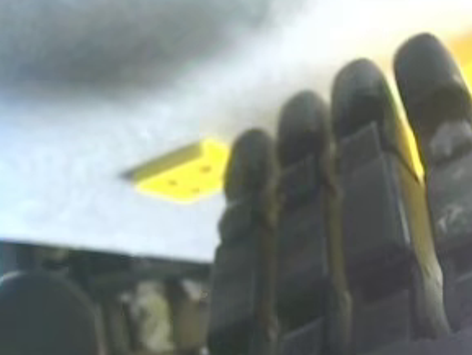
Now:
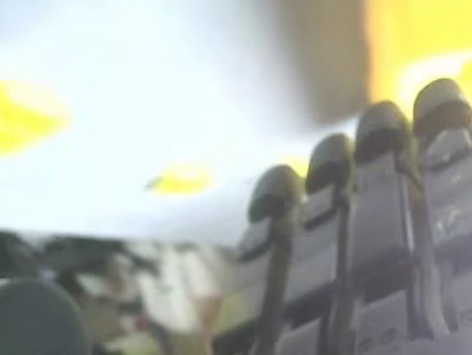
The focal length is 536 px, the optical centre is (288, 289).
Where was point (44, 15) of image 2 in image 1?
[268, 88]
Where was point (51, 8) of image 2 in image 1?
[276, 83]
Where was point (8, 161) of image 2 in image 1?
[187, 203]
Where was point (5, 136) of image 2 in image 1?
[196, 187]
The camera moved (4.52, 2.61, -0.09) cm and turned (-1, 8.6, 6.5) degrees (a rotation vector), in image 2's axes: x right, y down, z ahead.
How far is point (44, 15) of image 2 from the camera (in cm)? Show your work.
In image 1: (268, 88)
Lens distortion: small
Corrected for the turn = (268, 88) rotated by (1, -8.6, -6.5) degrees = (162, 81)
Shift in x = 162 - 44 = 118 px
Pixels from centre = 162 - 288 = -126 px
Depth = (focal length × move right - pixels from centre × move ahead) / shift = (536 × 4.52 - (-126) × (-0.09)) / 118 = (2422.72 - 11.34) / 118 = 2411.38 / 118 = 20.4 cm
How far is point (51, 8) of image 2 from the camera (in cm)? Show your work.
In image 1: (276, 83)
Lens distortion: small
Corrected for the turn = (276, 83) rotated by (1, -8.6, -6.5) degrees = (170, 76)
Shift in x = 170 - 51 = 119 px
Pixels from centre = 170 - 288 = -118 px
Depth = (focal length × move right - pixels from centre × move ahead) / shift = (536 × 4.52 - (-118) × (-0.09)) / 119 = (2422.72 - 10.62) / 119 = 2412.1 / 119 = 20.3 cm
